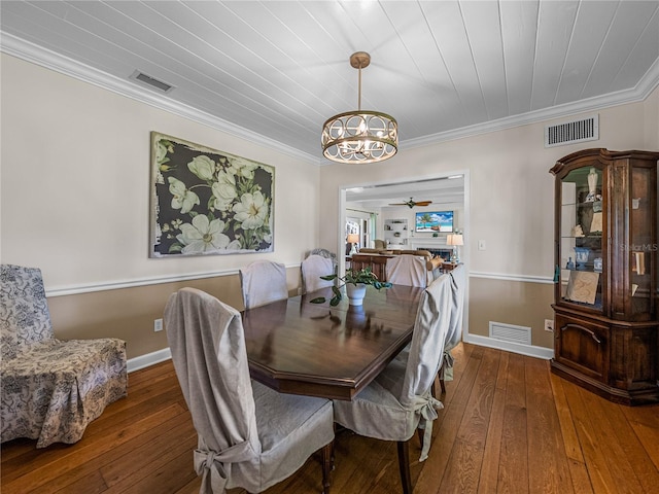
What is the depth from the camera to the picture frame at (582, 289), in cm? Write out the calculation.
Opposite edges: (585, 271), (579, 302)
Physical size across the line of sight ≈ 27.7 cm
Size in pixels = √((585 - 579)² + (302 - 271)²) = 32 px
Focal length ≈ 280 px
Depth = focal length · physical size / size in pixels = 280 · 27.7 / 32 = 242.4 cm
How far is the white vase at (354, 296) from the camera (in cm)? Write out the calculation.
Opposite edges: (356, 284), (356, 306)
Physical size across the line of sight ≈ 16.1 cm
Size in pixels = 306 - 284 = 22 px
Depth = focal length · physical size / size in pixels = 280 · 16.1 / 22 = 204.9 cm
